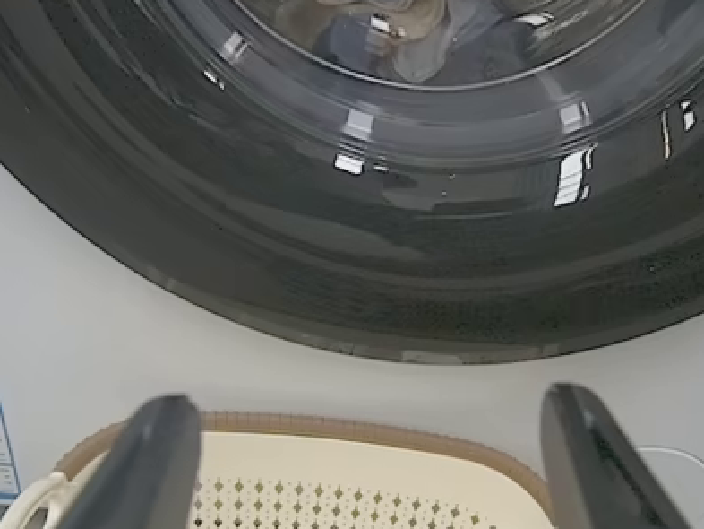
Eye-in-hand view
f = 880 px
- Tell me how far into the scene point (493,309) sits, measured from the camera. (in cm)
= 41.4
- Estimate how far from the lens point (110,409) is. (in cm)
= 51.6
- Please tell me the depth of point (636,388) as seen from the camera. (in cm)
= 49.6
